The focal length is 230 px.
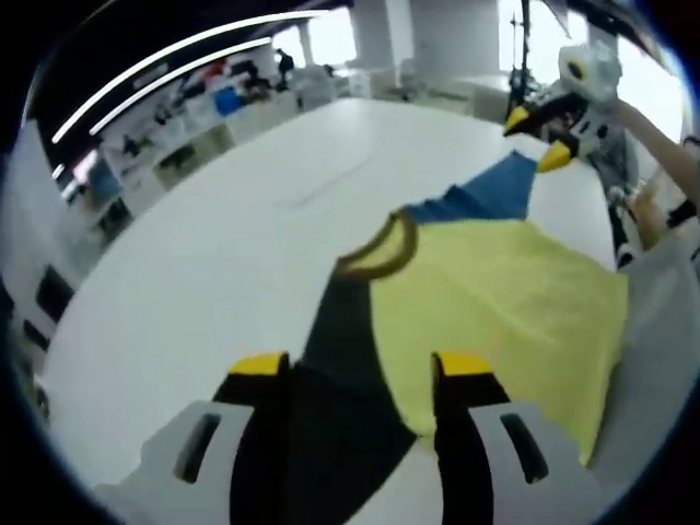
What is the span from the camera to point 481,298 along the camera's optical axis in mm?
243

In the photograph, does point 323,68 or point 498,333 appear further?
point 323,68

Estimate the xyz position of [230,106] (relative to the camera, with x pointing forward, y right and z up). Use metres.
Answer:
(1.663, -1.249, 1.450)

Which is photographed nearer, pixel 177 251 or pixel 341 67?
pixel 177 251

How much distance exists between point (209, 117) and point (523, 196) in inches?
95.30

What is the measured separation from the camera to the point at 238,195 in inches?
18.85

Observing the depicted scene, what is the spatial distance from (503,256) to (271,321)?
31.5 centimetres

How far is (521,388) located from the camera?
0.17 meters

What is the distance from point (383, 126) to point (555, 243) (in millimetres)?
590

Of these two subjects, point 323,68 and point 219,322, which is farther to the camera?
point 323,68

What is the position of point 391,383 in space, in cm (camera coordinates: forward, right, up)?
(19.6, 3.1, -12.1)

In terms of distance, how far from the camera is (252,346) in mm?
241

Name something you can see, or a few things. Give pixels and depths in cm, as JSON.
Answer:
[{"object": "yellow T-shirt", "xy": [514, 312], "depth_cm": 22.2}, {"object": "blue sleeve", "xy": [492, 191], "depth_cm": 37.1}, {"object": "brown collar", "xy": [377, 246], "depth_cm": 31.6}, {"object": "white table", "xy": [197, 252], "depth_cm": 36.7}, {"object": "dark sleeve", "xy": [339, 361], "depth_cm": 21.9}]

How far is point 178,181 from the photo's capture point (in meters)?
2.90

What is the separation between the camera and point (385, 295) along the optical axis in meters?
0.27

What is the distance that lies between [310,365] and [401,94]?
390.1 cm

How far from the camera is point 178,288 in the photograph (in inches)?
12.32

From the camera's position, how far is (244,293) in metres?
0.29
